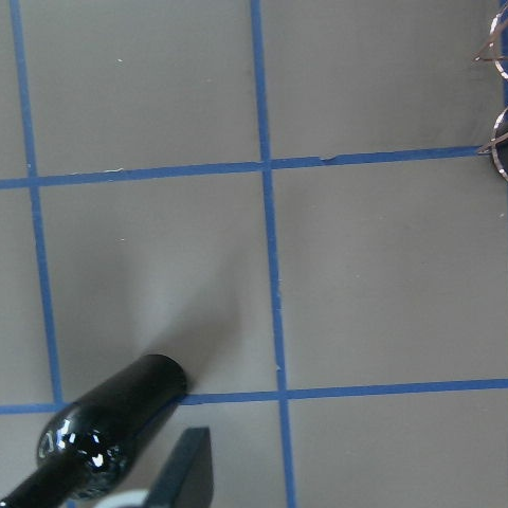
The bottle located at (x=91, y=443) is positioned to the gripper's left.
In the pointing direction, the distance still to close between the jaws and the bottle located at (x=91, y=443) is eighteen centimetres.
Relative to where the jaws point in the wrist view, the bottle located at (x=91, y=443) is nine centimetres down.
